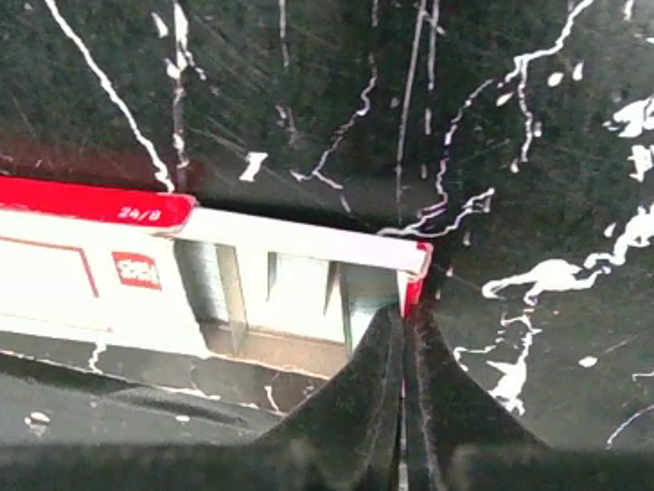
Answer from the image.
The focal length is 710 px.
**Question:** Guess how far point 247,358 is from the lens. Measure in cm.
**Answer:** Its depth is about 16.3 centimeters.

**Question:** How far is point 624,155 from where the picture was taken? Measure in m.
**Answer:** That's 0.114 meters.

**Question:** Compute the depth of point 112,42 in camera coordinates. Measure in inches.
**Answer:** Depth: 4.8 inches.

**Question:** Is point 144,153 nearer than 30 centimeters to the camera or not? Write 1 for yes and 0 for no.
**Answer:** 1

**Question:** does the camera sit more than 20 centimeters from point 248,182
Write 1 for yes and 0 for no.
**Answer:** 0

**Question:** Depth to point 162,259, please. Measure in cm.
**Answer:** Somewhere near 14.3 centimeters.

